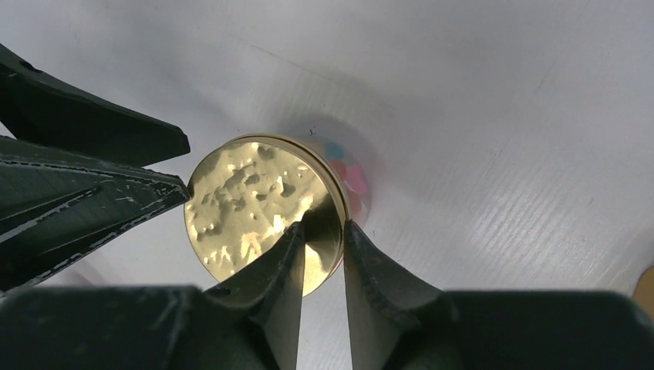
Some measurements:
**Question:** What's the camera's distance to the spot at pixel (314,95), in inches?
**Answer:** 8.3 inches

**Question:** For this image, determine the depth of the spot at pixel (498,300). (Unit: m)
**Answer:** 0.034 metres

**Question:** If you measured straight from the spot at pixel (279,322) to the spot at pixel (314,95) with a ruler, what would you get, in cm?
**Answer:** 16.7 centimetres

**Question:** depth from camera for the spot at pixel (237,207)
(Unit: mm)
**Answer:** 162 millimetres

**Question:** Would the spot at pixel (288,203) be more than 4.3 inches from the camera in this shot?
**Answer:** yes

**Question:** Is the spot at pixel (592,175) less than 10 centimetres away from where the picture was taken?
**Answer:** no

